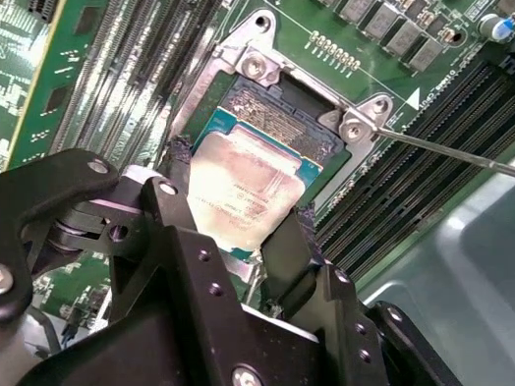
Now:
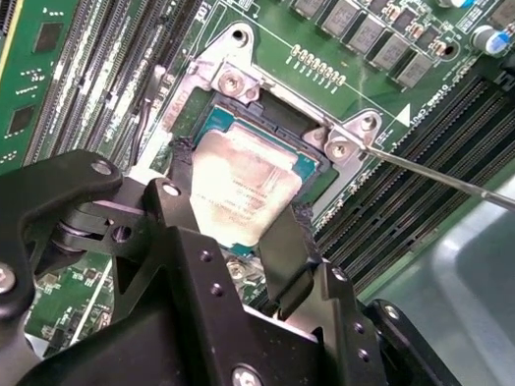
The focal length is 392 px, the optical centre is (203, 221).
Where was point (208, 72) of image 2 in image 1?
[232, 56]
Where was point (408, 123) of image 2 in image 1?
[417, 106]
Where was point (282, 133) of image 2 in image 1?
[299, 114]
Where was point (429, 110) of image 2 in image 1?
[437, 94]
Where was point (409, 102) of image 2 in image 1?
[419, 86]
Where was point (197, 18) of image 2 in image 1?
[223, 4]
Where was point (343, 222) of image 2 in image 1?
[354, 202]
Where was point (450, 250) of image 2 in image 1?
[455, 230]
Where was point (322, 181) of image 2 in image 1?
[336, 161]
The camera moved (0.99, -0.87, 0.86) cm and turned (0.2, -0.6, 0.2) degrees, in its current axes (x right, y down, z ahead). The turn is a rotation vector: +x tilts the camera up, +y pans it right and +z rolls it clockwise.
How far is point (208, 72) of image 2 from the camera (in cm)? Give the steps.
Match in image 1: (232, 56)
Lens distortion: small
Corrected for the turn = (232, 56) rotated by (-0.2, 0.6, -0.2) degrees = (236, 57)
Parallax in x = 236 − 208 = 28 px
Pixels from centre = 236 − 203 = 33 px
Depth = (focal length × move right − pixels from centre × move ahead) ÷ parallax = (392 × 0.99 − 33 × 0.86) ÷ 28 = (388.08 − 28.38) ÷ 28 = 359.7 ÷ 28 = 12.8 cm
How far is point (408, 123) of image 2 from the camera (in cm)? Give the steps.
Match in image 1: (417, 106)
Lens distortion: small
Corrected for the turn = (417, 106) rotated by (-0.2, 0.6, -0.2) degrees = (422, 106)
Parallax in y = 106 − 123 = -17 px
Pixels from centre = 106 − 221 = -115 px
Depth = (focal length × move down − pixels from centre × move ahead) ÷ parallax = (392 × (-0.87) − (-115) × 0.86) ÷ (-17) = (-341.04 − (-98.9)) ÷ (-17) = -242.14 ÷ (-17) = 14.2 cm
